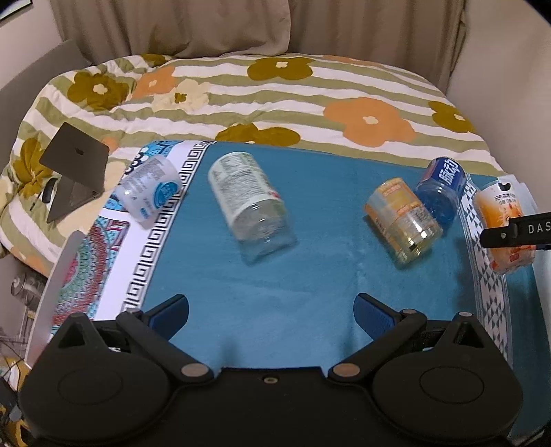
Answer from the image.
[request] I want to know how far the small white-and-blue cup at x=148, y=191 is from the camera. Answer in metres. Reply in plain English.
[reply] The depth is 0.279 metres.
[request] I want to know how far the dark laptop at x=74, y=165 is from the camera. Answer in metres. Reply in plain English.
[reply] The depth is 0.542 metres.
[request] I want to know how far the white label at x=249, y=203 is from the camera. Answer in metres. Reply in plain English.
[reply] The depth is 0.243 metres.
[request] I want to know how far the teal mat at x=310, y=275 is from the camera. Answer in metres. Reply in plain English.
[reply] The depth is 0.269 metres.
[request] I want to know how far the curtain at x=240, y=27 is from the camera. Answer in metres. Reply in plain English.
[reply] The depth is 0.951 metres.
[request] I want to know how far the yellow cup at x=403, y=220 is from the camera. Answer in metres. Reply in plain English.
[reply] The depth is 0.238 metres.
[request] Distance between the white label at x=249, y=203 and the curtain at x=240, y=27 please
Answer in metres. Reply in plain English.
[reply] Roughly 1.246 metres.
